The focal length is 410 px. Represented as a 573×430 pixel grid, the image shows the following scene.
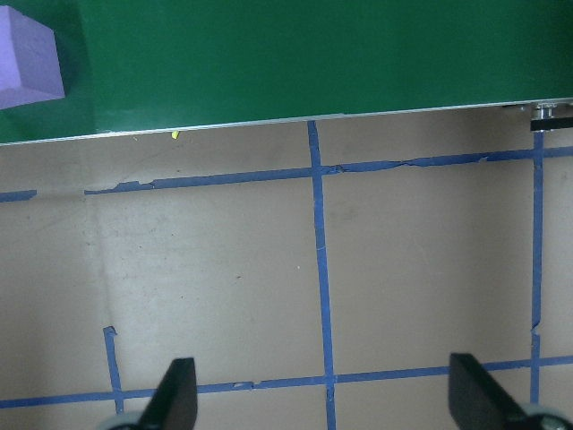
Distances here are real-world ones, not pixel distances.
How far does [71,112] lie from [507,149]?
0.432 meters

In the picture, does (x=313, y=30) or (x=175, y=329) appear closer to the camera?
(x=313, y=30)

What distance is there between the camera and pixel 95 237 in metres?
0.454

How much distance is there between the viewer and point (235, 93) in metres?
0.361

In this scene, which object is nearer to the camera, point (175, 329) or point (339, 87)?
point (339, 87)

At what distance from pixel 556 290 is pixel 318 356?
0.919ft

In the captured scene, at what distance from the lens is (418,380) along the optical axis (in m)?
0.482

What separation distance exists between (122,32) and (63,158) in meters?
0.163

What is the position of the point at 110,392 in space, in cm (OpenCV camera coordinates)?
(-20.9, 20.8, 48.2)

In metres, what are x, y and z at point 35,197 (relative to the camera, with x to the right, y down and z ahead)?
(-0.276, -0.018, 0.447)

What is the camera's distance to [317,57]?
358 millimetres

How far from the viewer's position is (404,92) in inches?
14.25

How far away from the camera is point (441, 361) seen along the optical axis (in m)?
0.479

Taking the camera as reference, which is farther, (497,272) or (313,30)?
(497,272)

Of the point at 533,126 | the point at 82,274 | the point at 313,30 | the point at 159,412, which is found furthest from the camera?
the point at 82,274

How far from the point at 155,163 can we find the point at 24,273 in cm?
19.4

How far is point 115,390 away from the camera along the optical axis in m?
0.481

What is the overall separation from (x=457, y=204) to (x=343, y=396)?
0.839 feet

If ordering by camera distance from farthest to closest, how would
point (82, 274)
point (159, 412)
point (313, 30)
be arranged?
point (82, 274) > point (313, 30) > point (159, 412)

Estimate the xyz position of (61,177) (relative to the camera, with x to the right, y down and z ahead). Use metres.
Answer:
(-0.246, -0.039, 0.444)

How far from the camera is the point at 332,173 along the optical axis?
1.462ft

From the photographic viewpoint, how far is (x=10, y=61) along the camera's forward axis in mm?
308

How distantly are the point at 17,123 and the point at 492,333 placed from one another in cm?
53.1
